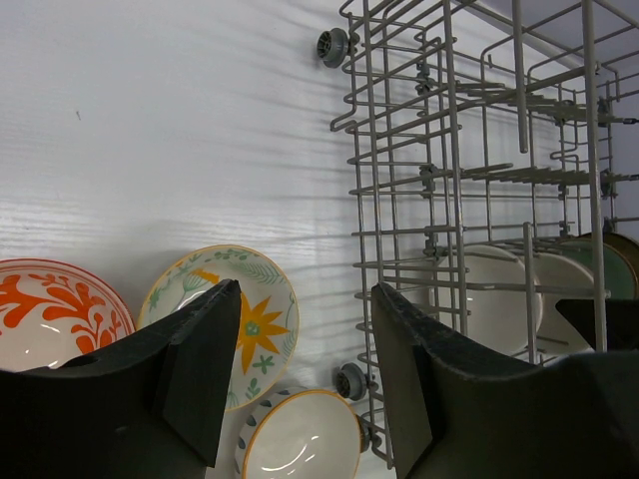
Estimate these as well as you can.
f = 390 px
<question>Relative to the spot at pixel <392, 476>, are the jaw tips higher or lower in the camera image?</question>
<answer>Higher.</answer>
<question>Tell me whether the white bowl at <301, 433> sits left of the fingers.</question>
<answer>Yes.</answer>
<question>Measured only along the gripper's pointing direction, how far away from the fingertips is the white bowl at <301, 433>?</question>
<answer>7 millimetres.</answer>
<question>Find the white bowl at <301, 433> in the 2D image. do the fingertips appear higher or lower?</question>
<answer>Higher.</answer>
